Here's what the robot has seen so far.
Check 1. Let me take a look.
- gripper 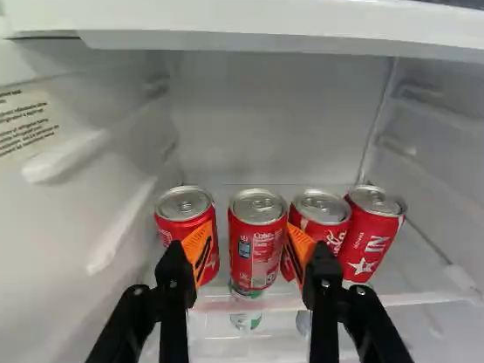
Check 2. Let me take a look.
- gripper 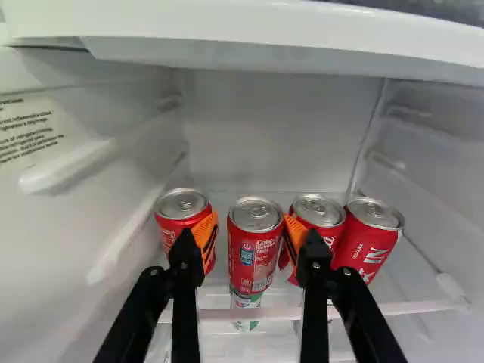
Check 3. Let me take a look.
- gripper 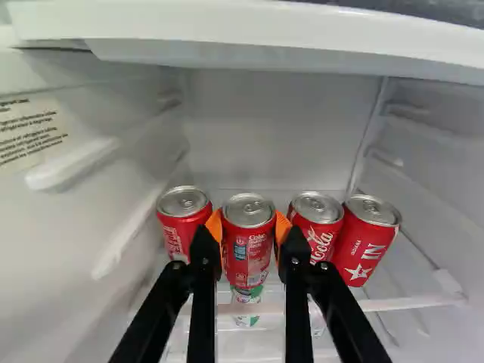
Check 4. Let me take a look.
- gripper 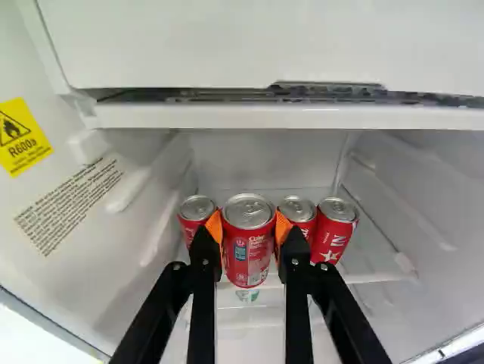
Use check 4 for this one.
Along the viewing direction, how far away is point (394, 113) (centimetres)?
13.8 cm

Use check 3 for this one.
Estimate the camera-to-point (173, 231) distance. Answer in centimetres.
17.4 cm

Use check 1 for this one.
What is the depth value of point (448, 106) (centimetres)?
26.3 cm

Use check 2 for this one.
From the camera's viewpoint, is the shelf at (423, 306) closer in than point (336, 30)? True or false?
False

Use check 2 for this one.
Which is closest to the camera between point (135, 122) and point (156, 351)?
Point (135, 122)

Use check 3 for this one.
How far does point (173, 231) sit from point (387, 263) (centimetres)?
36.9 cm

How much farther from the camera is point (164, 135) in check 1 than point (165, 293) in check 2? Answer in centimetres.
20.9 cm

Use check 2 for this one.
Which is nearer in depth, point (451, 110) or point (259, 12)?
Point (259, 12)

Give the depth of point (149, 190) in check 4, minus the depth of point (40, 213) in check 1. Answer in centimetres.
10.1 cm

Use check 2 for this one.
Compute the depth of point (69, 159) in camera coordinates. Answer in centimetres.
11.5 cm

